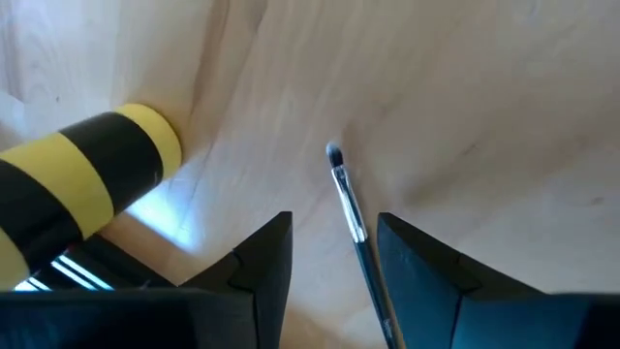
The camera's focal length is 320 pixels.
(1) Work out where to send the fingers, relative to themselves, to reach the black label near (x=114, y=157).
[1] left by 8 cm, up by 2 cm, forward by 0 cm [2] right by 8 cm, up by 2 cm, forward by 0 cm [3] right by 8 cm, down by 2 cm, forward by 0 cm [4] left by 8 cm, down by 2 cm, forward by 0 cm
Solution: 1
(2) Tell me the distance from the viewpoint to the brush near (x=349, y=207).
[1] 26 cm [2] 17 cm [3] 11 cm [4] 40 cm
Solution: 3
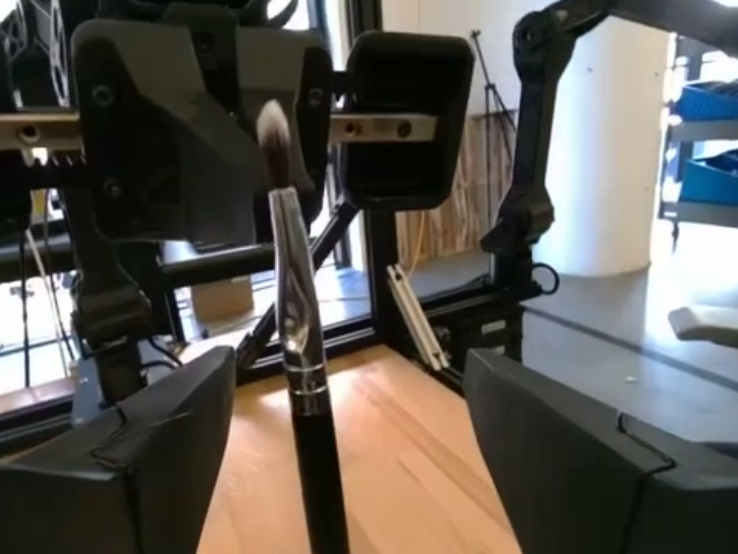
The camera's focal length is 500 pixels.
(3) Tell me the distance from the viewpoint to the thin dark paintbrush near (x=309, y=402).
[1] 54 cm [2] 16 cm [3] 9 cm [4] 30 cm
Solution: 3
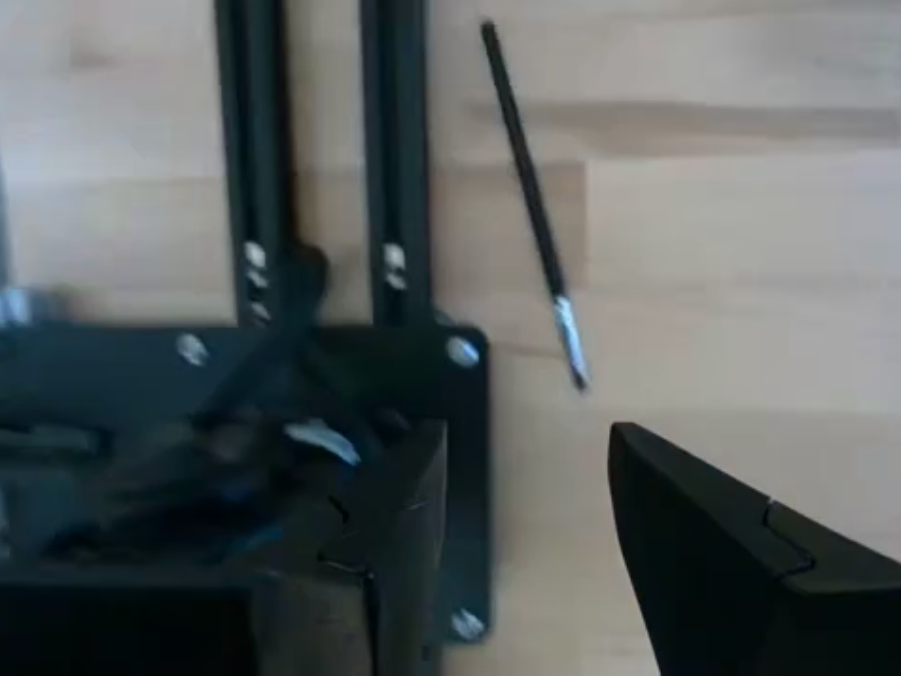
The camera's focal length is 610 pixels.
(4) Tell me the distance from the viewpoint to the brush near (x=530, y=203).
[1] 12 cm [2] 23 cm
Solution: 2
